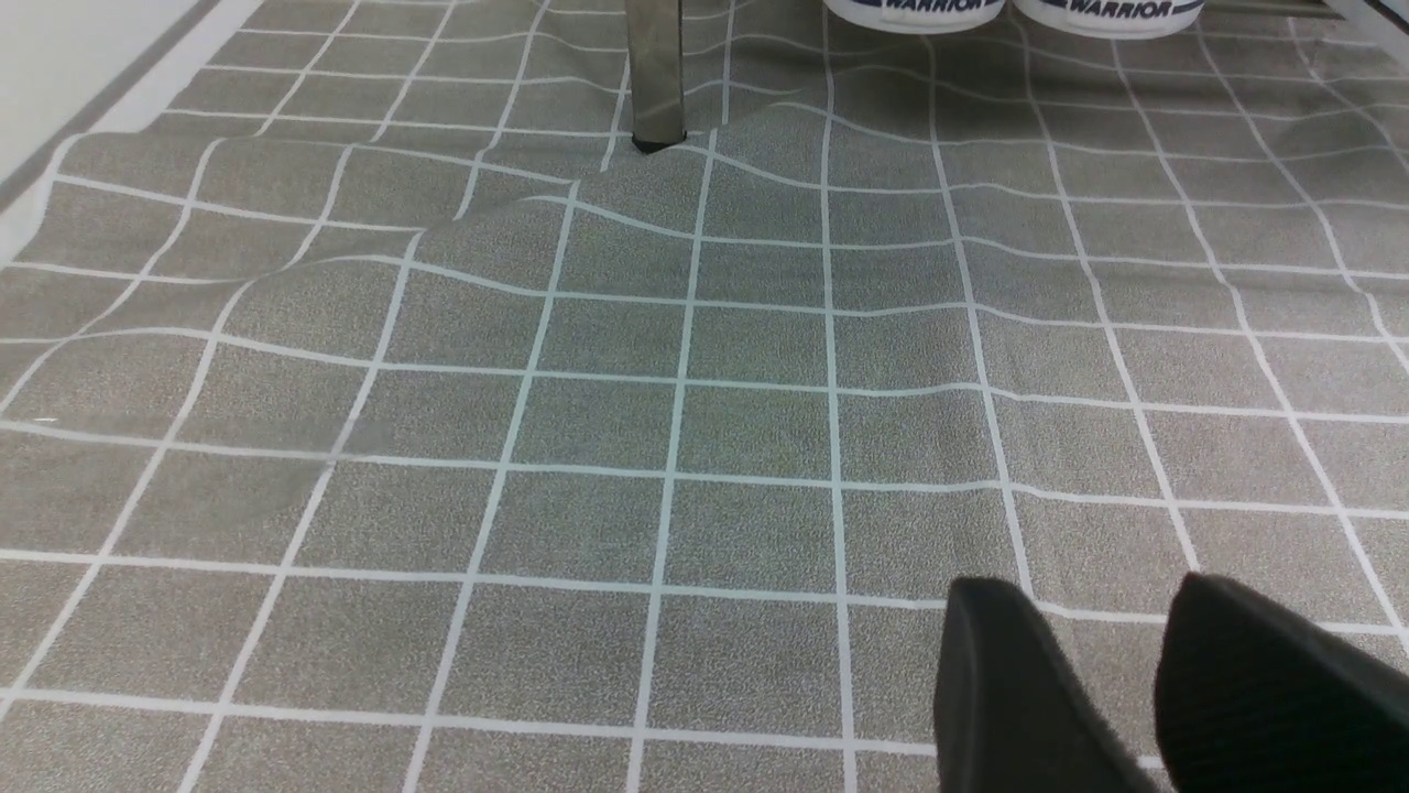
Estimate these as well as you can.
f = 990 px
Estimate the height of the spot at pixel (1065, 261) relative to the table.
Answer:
The spot at pixel (1065, 261) is 0.0 cm above the table.
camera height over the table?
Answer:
The camera is 20.5 cm above the table.
